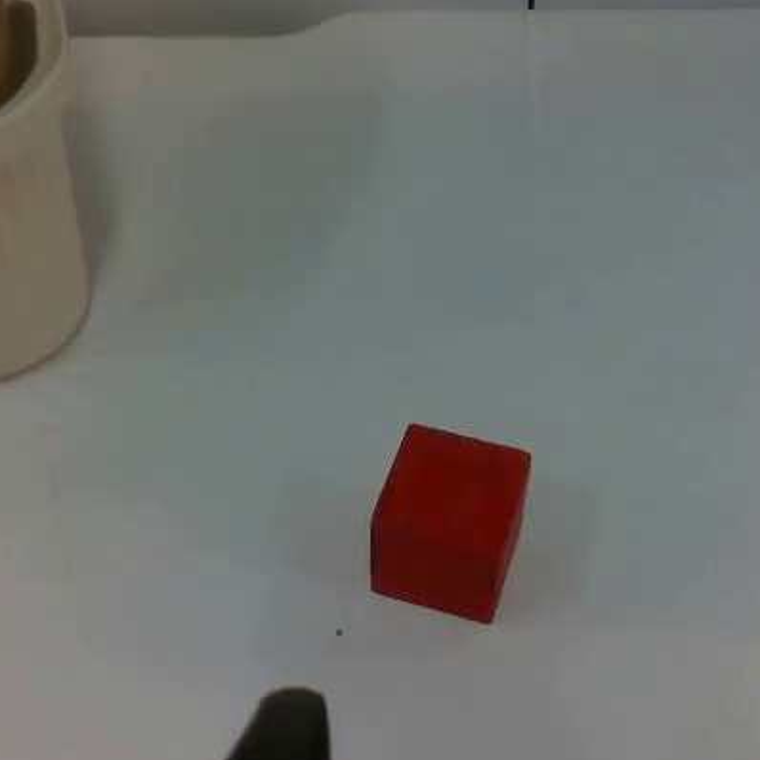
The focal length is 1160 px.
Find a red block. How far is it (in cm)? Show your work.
Position in the image: (451, 522)
Opposite edges: (423, 607), (470, 438)
Size in the image = sqrt((470 - 423)^2 + (607 - 438)^2) = 175 px
Real size: about 6.7 cm
Depth = focal length * real size / size in the image = 1160 * 6.7 / 175 = 44.4 cm
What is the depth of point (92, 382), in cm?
52.7
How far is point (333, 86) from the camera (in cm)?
68.5
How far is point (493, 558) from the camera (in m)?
0.404
